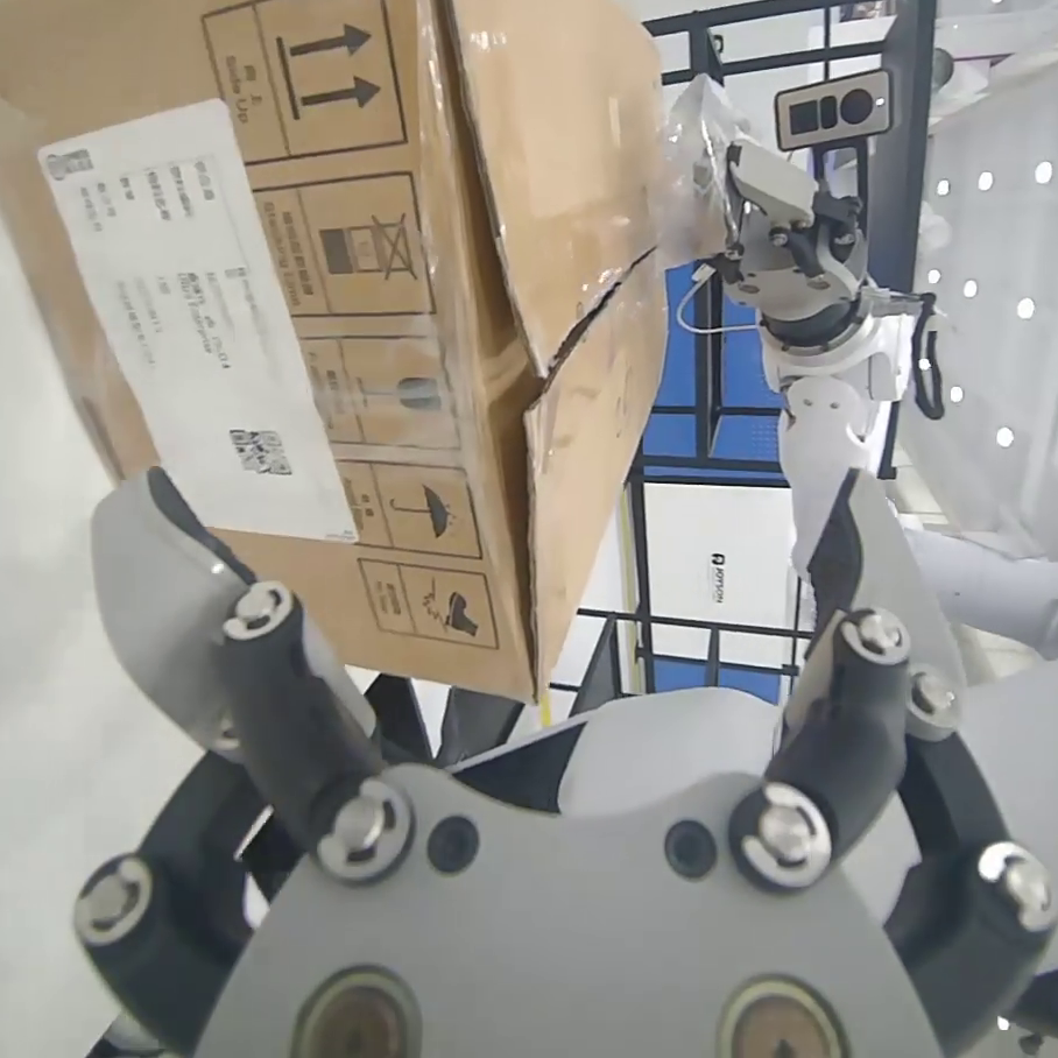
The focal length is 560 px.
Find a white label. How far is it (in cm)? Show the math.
Position in the image: (192, 316)
Edge pixels: (129, 121), (255, 532)
Apparent span = √((255 - 129)² + (532 - 121)²) = 430 px
Real span ≈ 11.9 cm
Depth = focal length · real span / apparent span = 560 · 11.9 / 430 = 15.5 cm
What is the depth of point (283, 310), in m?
0.140
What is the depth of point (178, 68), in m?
0.117
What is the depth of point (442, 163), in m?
0.115
